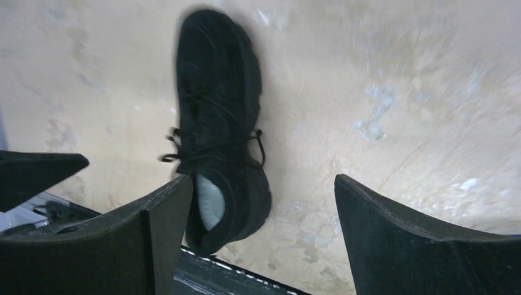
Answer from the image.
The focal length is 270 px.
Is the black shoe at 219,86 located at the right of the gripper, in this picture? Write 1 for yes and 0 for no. 0
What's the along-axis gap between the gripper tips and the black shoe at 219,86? 14.6 centimetres
